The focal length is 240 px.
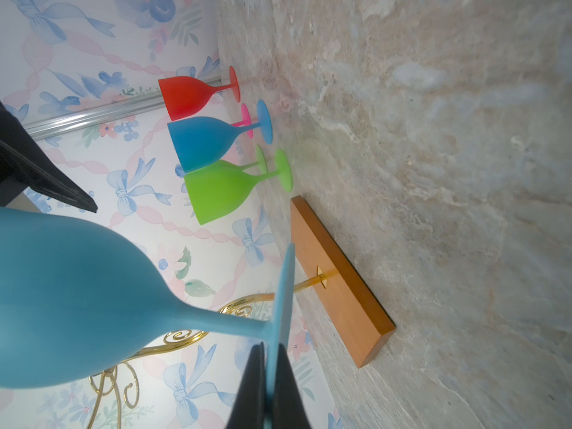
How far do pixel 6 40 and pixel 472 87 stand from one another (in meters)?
0.830

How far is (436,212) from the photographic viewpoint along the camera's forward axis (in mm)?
168

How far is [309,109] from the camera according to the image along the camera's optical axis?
282mm

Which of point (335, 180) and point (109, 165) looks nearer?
point (335, 180)

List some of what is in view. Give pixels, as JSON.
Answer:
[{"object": "darker blue glass", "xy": [200, 141]}]

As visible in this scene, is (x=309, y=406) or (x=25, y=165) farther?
(x=309, y=406)

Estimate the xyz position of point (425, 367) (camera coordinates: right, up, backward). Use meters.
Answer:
(0.126, -0.131, -0.228)

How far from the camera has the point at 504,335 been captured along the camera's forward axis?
0.151 m

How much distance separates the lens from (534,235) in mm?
123

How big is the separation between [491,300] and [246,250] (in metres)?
0.619

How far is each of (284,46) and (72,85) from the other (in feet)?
2.243

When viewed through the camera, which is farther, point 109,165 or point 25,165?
point 109,165

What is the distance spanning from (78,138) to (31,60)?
0.218 meters

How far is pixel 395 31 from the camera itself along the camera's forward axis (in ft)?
0.515

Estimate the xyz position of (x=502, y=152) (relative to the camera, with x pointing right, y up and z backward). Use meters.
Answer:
(0.102, 0.028, -0.125)

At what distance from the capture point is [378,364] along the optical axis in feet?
1.039

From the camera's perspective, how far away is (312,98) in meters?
0.271

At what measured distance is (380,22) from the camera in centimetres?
16.4
